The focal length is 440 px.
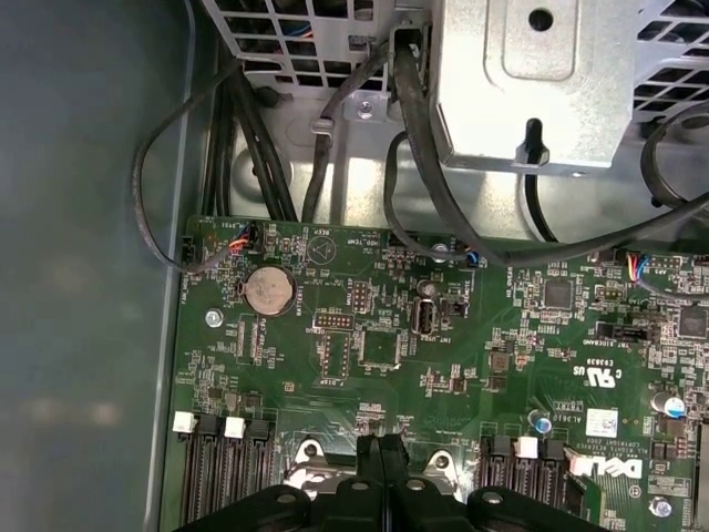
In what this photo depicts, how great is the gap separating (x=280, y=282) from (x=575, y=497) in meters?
0.143

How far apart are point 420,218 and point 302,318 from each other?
0.229 ft

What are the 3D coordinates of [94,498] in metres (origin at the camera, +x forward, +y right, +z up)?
(0.143, -0.085, -0.075)

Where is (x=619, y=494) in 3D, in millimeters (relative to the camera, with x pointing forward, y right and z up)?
(184, 113, -95)

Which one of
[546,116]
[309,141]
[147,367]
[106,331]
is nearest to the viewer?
[546,116]

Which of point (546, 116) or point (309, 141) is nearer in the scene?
point (546, 116)

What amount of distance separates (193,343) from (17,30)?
0.410ft

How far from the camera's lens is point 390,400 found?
0.614 ft

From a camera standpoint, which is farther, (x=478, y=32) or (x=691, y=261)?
(x=691, y=261)

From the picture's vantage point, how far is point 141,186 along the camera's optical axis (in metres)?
0.156

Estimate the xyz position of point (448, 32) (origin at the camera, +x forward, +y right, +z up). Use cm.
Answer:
(10.9, 2.4, 5.9)

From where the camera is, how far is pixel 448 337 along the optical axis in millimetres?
188

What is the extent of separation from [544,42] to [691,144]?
14.5 cm

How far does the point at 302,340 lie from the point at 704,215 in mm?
175

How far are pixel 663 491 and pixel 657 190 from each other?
12.6cm

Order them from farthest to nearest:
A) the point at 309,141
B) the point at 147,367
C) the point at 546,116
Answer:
the point at 309,141 → the point at 147,367 → the point at 546,116

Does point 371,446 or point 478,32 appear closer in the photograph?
point 478,32

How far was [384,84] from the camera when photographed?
0.190 m

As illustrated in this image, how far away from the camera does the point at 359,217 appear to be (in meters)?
0.204

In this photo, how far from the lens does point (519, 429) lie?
0.185 m

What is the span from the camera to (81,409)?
133 millimetres

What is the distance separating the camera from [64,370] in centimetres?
12.4

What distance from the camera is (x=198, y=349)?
7.47 inches
